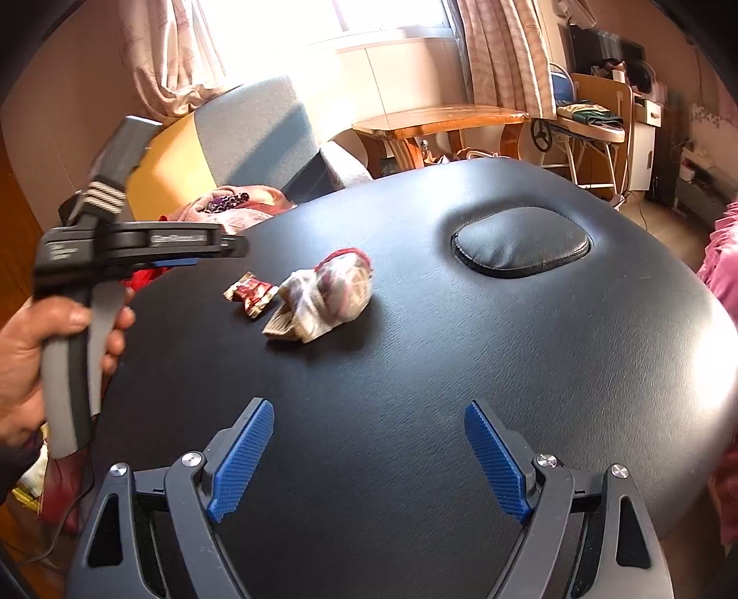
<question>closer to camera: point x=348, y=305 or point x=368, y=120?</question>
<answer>The closer one is point x=348, y=305.</answer>
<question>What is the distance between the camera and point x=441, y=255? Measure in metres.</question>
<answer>The depth is 0.263 m.</answer>
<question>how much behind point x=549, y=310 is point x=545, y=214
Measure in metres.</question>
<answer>Just about 0.088 m.</answer>
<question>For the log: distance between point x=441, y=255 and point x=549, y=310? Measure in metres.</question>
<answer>0.117 m or so.</answer>
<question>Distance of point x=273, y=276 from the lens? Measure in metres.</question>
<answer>Point x=273, y=276 sits about 0.312 m away.</answer>
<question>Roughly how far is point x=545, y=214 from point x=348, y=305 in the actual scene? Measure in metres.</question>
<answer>0.263 m or so.</answer>
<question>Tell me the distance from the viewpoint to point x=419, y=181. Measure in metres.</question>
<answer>It's about 0.401 m away.</answer>
